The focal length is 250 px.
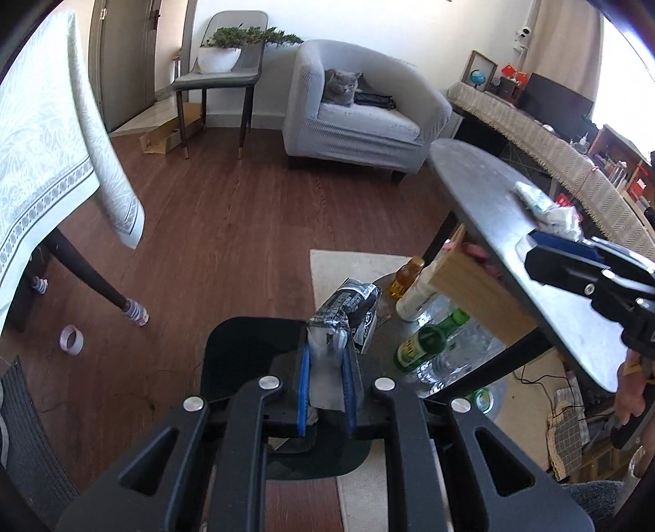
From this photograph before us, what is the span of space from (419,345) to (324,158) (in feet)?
3.01

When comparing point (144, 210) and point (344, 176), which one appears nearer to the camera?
point (144, 210)

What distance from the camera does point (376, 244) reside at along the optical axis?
924 millimetres

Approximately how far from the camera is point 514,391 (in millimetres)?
635

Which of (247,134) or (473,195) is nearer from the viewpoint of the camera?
(473,195)

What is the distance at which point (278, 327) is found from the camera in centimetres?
36.4

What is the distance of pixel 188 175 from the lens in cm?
97.9

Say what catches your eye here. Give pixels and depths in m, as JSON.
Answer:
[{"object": "crumpled wrapper", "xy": [345, 315], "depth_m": 0.120}]

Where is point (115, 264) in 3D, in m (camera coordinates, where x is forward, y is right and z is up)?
(0.625, -0.703, 0.020)

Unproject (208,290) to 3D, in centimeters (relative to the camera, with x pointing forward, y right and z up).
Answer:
(66.4, -33.4, -5.5)

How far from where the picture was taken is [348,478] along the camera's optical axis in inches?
16.89

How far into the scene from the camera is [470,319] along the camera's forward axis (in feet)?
1.20

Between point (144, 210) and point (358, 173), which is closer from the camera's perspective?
point (144, 210)

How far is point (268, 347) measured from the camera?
41.1cm

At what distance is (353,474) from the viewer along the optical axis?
1.430ft

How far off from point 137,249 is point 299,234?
1.923 feet

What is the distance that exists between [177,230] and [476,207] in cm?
88.0

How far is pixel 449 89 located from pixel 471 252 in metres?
1.69
